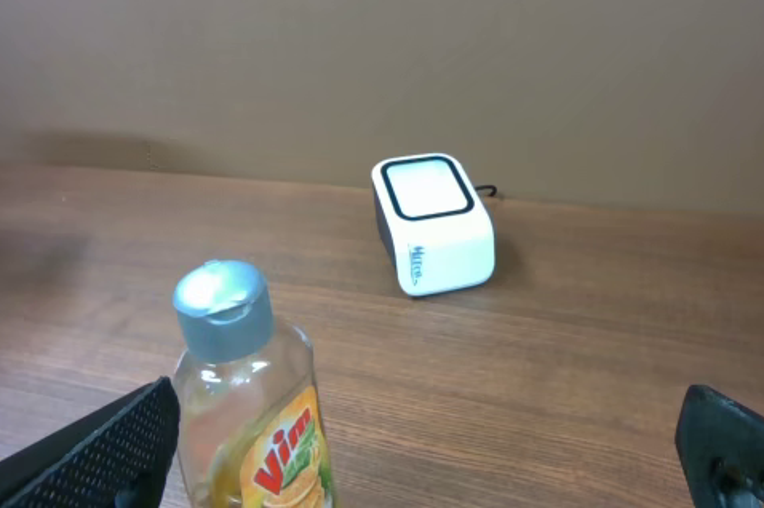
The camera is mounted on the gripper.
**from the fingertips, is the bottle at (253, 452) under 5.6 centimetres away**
No

